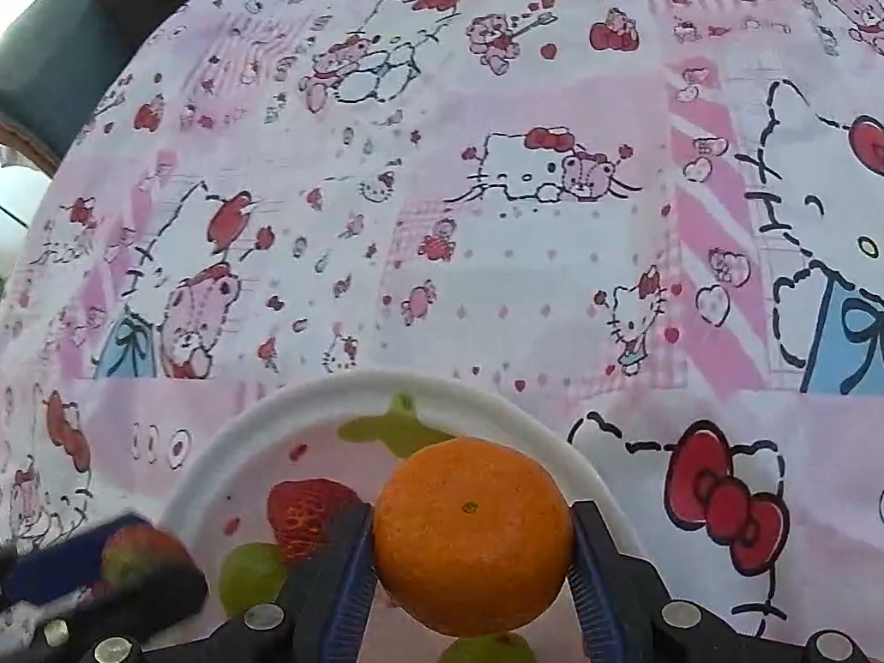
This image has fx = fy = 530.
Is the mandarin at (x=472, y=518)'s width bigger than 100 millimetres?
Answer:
no
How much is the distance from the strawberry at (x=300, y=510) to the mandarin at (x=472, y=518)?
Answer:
roughly 3.4 inches
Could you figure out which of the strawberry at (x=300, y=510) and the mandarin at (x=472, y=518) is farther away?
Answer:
The strawberry is farther.
